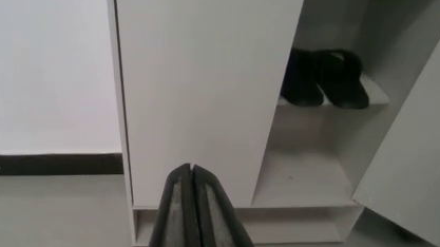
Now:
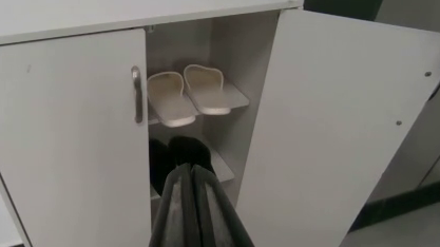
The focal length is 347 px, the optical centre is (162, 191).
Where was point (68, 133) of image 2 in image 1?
out of view
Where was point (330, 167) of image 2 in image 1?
out of view
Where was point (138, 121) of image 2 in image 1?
out of view
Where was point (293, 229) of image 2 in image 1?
out of view
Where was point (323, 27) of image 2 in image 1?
out of view
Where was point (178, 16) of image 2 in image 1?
out of view
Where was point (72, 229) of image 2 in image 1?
[180, 93]
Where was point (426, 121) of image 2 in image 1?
out of view
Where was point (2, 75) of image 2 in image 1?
out of view
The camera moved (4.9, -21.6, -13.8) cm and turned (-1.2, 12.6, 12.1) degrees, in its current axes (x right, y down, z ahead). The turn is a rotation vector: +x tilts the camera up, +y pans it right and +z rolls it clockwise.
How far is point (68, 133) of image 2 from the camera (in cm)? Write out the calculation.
Match in image 1: out of view, so can't triangulate
Depth ≈ 49.9 cm
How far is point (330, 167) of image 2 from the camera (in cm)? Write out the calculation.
Match in image 1: out of view, so can't triangulate
Depth ≈ 63.1 cm
